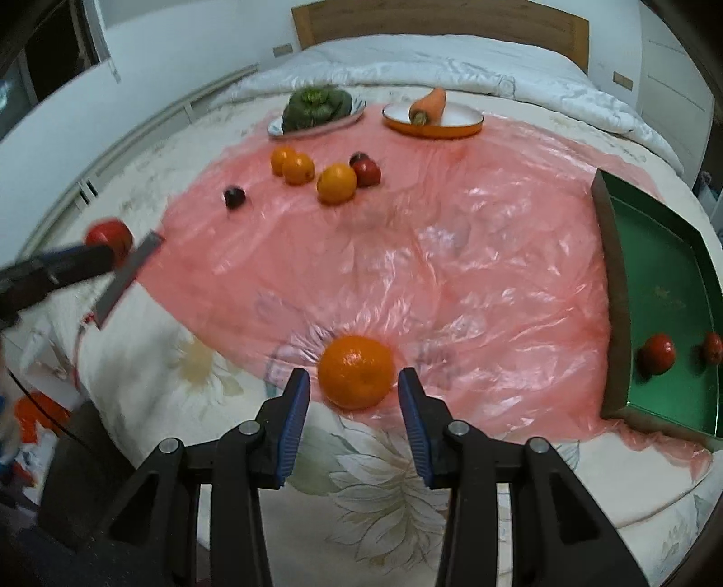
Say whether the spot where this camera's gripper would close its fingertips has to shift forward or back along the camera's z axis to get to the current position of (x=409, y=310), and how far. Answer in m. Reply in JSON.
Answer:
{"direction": "forward", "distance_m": 0.056}

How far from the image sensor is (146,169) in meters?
0.556

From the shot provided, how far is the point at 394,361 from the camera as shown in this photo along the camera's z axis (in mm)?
167

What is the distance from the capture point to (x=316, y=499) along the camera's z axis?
0.132 m

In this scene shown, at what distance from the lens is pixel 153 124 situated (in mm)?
1012

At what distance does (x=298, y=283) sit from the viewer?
218 mm

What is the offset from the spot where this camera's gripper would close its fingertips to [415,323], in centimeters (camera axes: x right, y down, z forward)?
(4.0, -2.3, 4.9)

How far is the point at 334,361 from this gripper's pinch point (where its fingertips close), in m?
0.024

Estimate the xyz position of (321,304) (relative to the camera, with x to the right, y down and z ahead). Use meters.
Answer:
(-0.023, 0.001, 0.201)

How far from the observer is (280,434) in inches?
3.08

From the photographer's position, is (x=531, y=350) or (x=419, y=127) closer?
(x=531, y=350)

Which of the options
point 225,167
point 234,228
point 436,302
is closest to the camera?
point 436,302

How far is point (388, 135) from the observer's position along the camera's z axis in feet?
1.205

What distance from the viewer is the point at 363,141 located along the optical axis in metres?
0.361

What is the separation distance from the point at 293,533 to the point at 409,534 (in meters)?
0.067

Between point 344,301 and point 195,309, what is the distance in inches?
5.44

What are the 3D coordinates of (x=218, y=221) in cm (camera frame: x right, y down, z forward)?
(-16.1, -9.7, 29.6)

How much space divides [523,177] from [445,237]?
148mm

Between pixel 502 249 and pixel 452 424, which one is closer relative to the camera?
pixel 452 424

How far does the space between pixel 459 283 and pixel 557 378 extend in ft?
0.320

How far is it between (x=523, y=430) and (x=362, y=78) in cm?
87.0

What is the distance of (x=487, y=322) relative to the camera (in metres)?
0.168

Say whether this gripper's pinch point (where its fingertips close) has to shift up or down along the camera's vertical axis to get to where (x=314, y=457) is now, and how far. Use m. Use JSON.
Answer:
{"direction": "down", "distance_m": 0.056}

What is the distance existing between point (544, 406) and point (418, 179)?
0.821 ft

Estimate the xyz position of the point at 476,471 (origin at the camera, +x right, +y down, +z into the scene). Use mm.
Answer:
(31, 43, 57)

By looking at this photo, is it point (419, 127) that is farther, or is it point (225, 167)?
point (225, 167)

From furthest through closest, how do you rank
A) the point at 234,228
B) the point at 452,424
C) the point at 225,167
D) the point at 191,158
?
the point at 191,158 → the point at 225,167 → the point at 234,228 → the point at 452,424
